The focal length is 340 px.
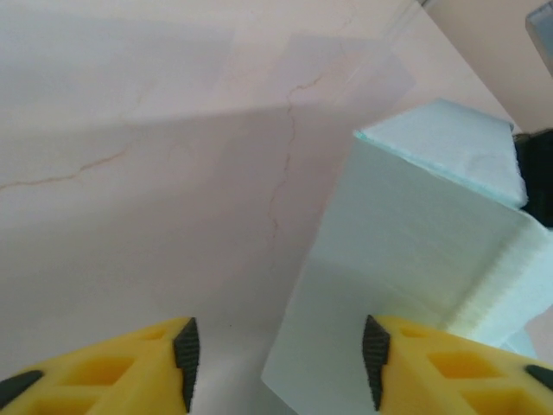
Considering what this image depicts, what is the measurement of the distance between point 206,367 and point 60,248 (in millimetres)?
93

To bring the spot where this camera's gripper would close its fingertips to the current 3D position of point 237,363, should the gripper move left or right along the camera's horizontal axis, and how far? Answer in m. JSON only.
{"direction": "left", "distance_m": 0.022}

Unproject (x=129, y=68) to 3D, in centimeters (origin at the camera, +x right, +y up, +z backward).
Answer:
(-10.5, 9.9, -24.1)

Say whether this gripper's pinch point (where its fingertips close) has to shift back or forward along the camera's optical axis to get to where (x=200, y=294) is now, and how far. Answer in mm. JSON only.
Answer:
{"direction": "forward", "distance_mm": 93}

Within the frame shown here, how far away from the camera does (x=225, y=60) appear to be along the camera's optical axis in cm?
29.5

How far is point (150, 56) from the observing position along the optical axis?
0.256m

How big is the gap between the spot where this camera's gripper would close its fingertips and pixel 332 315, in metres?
0.021

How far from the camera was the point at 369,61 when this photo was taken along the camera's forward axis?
16.79 inches

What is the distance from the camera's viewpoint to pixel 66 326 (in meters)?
0.152

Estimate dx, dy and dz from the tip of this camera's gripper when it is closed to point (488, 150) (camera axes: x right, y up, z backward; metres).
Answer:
(0.062, 0.052, -0.008)

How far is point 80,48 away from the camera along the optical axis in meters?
0.230

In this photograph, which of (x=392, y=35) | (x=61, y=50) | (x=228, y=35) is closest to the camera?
(x=61, y=50)

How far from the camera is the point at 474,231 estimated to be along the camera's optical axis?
2.98 inches

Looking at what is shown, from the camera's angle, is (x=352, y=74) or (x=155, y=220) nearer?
(x=155, y=220)

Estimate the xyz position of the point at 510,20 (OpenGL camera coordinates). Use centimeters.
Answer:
(42.0, 33.6, -60.5)

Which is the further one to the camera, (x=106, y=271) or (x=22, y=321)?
(x=106, y=271)

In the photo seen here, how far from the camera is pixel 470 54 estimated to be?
663 mm

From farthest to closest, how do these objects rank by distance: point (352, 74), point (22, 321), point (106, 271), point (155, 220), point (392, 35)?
point (392, 35)
point (352, 74)
point (155, 220)
point (106, 271)
point (22, 321)

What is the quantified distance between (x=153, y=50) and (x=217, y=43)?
6.4 centimetres

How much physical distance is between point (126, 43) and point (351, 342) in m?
0.258

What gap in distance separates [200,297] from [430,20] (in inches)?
27.02

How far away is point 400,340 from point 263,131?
222mm

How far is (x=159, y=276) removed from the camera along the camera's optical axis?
0.181 meters

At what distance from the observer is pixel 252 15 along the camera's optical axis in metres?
0.352

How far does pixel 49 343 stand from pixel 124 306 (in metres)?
0.033

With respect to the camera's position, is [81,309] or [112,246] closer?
[81,309]

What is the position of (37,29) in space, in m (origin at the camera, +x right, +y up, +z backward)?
(-0.157, 0.116, -0.221)
